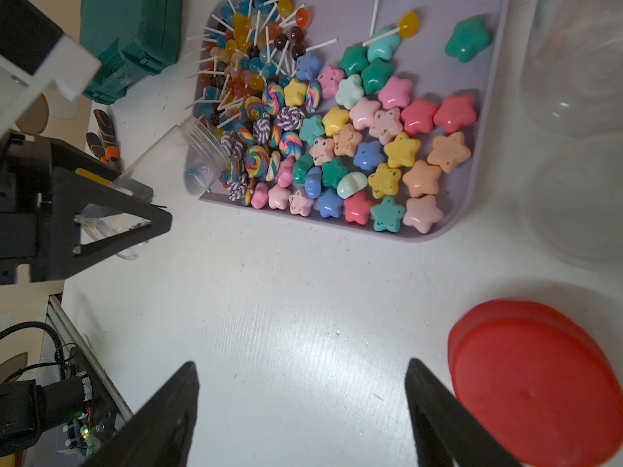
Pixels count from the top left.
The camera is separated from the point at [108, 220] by 8.2 in.
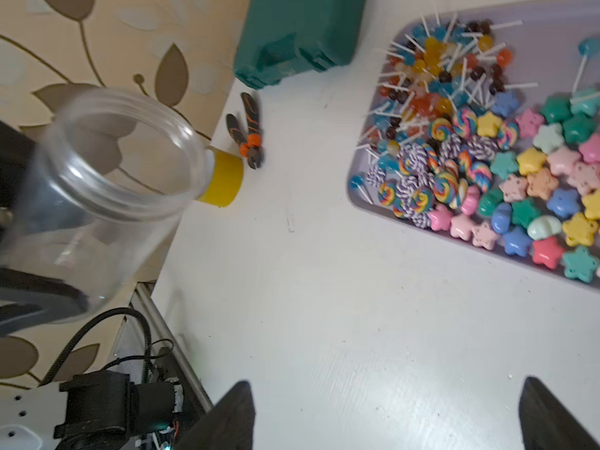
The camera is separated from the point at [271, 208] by 21.1 in.
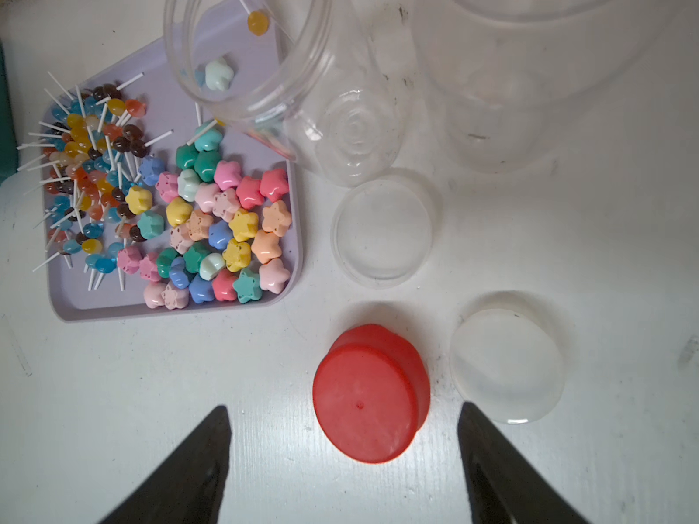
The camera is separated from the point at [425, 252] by 7.4 in.
